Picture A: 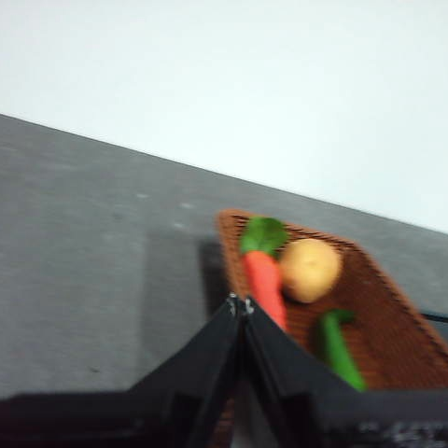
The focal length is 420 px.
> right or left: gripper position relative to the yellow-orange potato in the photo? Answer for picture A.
left
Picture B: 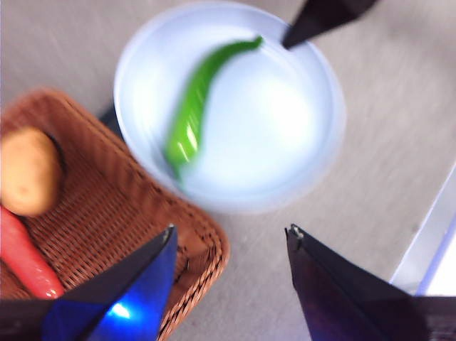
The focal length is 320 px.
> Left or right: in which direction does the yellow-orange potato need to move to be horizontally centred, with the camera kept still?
right
